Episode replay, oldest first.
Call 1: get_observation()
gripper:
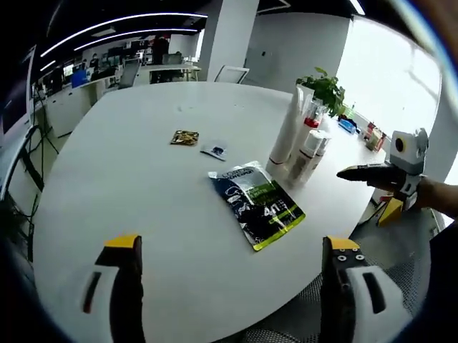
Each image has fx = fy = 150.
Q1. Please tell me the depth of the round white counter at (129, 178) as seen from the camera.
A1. 231 mm.

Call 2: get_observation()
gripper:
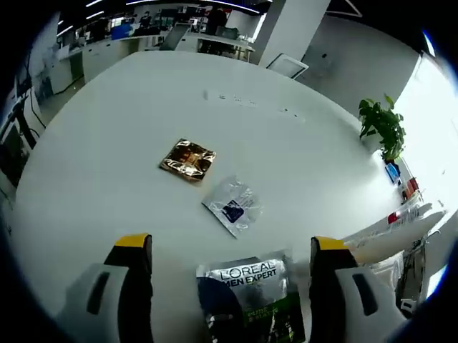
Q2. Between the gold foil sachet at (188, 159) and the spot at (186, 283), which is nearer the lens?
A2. The spot at (186, 283).

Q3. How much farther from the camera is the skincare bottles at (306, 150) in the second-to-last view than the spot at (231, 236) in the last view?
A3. 74 mm.

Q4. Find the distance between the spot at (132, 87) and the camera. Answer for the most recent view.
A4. 289 mm.

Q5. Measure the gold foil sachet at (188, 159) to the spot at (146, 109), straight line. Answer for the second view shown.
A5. 158 mm.

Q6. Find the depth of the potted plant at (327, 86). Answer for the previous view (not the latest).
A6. 692 mm.

